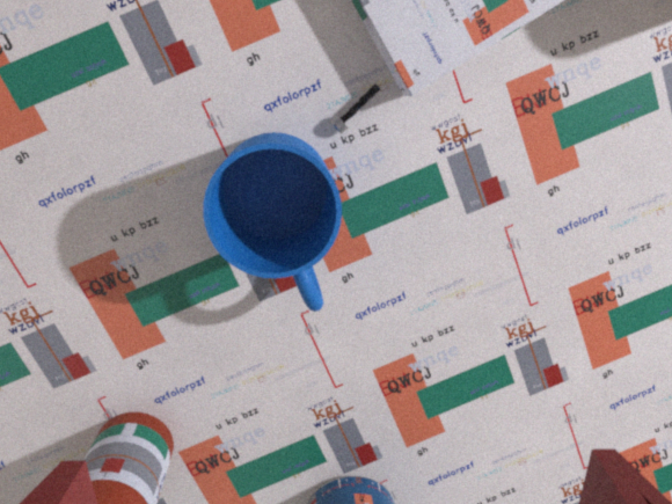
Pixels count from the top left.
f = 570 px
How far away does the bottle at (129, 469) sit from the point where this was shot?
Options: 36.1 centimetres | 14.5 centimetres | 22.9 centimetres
36.1 centimetres
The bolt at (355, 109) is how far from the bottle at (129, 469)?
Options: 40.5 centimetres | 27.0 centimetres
27.0 centimetres
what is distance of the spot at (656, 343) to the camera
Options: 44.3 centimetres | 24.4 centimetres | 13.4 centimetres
44.3 centimetres
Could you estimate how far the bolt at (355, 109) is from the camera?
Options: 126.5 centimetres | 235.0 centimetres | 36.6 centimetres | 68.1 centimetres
36.6 centimetres
